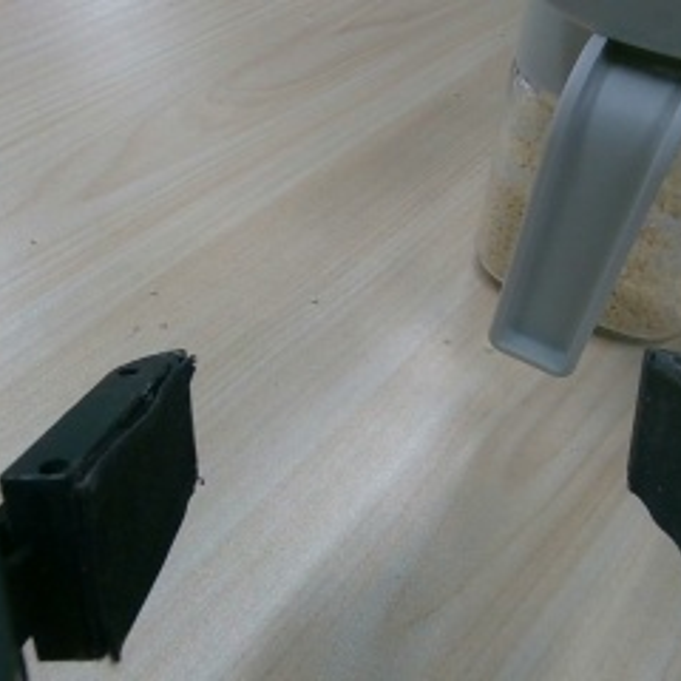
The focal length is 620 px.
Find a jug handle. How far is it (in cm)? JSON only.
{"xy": [634, 92], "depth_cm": 11.2}
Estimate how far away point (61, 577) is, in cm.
6.5
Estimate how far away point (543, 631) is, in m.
0.135
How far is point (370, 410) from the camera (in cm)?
17.1
